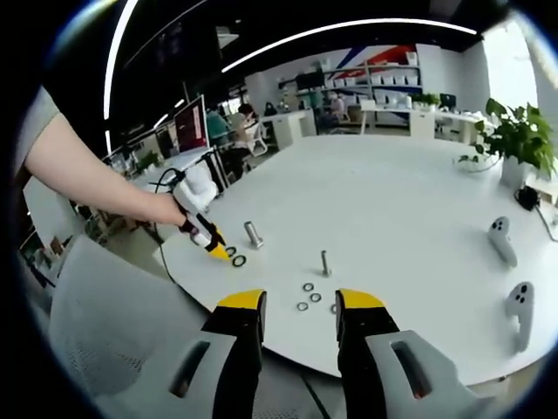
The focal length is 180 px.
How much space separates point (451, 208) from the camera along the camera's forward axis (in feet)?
1.171

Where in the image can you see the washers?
[238, 260]

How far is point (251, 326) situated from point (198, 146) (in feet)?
2.832

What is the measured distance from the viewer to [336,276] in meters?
0.306

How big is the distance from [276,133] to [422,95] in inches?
123.95

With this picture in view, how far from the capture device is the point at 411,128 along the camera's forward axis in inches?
91.33

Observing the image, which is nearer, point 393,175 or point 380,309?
point 380,309

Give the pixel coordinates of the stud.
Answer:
(253, 235)

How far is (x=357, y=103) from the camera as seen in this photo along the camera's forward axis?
456.9cm

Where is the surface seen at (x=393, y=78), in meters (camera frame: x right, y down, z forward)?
(2.823, -3.738, 3.649)

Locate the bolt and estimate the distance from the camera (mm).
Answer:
(325, 267), 305 mm

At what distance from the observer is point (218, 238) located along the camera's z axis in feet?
1.246

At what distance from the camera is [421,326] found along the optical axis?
0.597 feet

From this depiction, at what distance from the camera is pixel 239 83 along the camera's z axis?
462.3 cm

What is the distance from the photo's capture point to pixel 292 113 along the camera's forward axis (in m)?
4.013

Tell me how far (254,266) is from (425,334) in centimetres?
34.0

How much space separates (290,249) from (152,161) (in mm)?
4077

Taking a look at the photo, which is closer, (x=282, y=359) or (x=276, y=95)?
(x=282, y=359)

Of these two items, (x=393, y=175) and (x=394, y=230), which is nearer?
(x=394, y=230)

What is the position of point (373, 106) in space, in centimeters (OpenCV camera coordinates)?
(128.2, -167.5, 242.6)

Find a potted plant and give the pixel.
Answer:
(517, 140)
